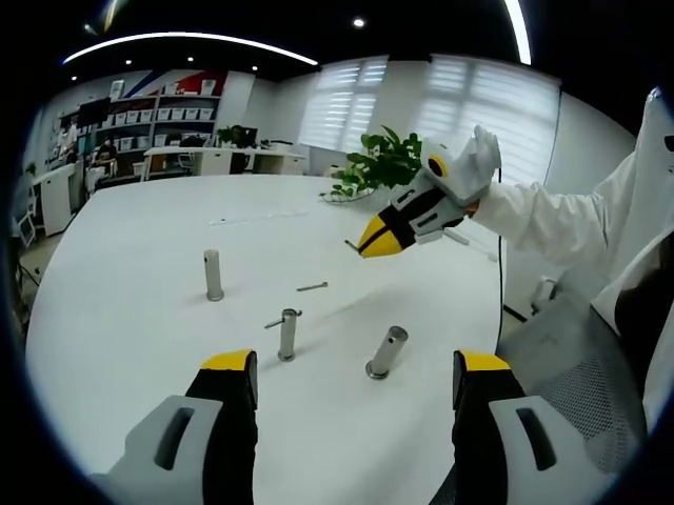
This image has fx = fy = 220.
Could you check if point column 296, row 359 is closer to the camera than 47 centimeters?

yes

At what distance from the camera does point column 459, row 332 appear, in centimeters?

31.5 centimeters or so.

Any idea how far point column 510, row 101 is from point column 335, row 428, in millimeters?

2889 millimeters

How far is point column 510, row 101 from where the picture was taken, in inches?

I'd say 59.4 inches.

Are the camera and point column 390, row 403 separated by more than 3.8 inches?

yes

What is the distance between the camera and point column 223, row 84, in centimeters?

I'd estimate 318.1 centimeters.

